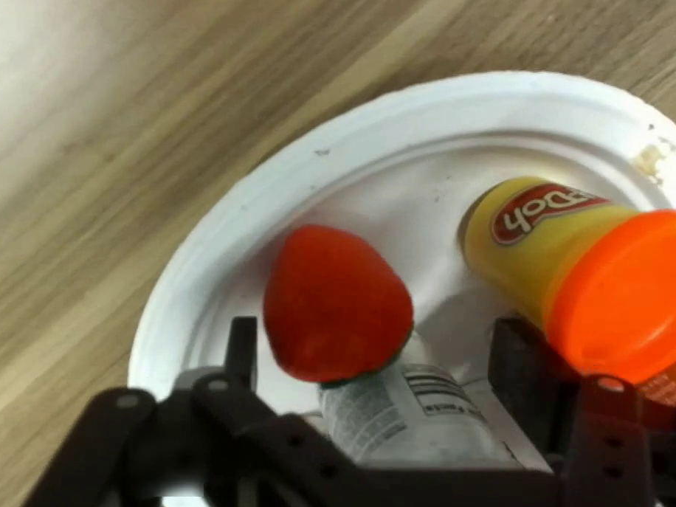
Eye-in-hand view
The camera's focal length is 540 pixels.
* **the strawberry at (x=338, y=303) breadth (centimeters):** 4.1
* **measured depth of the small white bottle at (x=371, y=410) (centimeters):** 14.4
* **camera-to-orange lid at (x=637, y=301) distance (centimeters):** 14.0
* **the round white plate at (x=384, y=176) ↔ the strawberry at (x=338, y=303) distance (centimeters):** 4.7
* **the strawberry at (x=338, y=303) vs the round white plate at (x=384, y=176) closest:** strawberry
